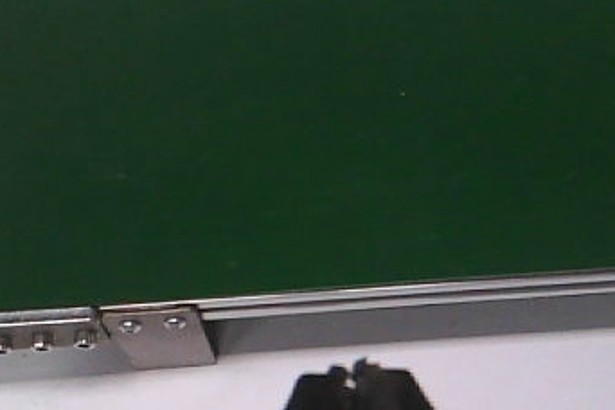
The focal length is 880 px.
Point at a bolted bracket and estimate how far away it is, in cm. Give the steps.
Pixel: (157, 335)
Edge pixels: (110, 337), (207, 337)
Apparent size = 207 - 110 = 97 px
Physical size: about 3.6 cm
Distance from the camera = focal length * physical size / apparent size = 880 * 3.6 / 97 = 32.7 cm
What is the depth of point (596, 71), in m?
0.35
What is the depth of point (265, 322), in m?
0.38
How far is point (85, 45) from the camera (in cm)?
35.1
